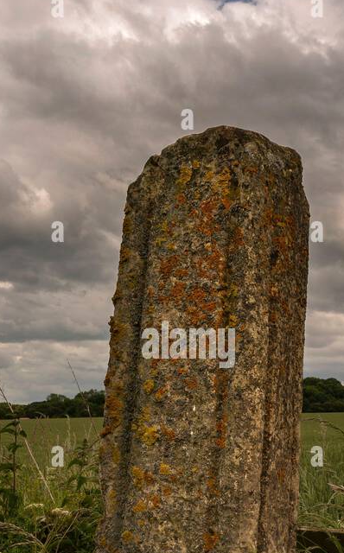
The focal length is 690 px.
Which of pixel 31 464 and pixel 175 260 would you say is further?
pixel 31 464

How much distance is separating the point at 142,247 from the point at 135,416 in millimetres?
773

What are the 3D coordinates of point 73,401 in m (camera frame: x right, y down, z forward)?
(-0.94, 1.19, 6.48)

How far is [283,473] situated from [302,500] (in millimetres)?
3572

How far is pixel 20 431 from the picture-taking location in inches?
164

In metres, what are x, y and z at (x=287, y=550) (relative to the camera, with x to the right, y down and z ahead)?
(0.52, 1.23, 2.93)

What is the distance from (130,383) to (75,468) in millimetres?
4347

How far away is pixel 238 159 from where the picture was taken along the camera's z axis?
308 cm

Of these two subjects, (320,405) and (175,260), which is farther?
(320,405)

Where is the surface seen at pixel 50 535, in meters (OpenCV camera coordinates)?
(-0.65, 1.38, 3.51)

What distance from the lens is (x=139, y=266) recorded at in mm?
3150

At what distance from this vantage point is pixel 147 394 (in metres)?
2.88

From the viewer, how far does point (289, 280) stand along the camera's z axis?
3.13m

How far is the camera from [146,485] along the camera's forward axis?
276 centimetres

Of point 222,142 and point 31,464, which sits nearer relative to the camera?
point 222,142

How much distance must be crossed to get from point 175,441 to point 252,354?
0.48 meters

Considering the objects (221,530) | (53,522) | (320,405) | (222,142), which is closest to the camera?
(221,530)

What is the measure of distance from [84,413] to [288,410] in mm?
3395

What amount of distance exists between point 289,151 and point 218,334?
1059mm

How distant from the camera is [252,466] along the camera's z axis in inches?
107

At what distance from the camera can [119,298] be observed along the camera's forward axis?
124 inches

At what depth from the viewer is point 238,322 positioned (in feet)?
9.37

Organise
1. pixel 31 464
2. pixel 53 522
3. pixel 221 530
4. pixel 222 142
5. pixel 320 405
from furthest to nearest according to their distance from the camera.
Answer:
pixel 320 405 → pixel 31 464 → pixel 53 522 → pixel 222 142 → pixel 221 530
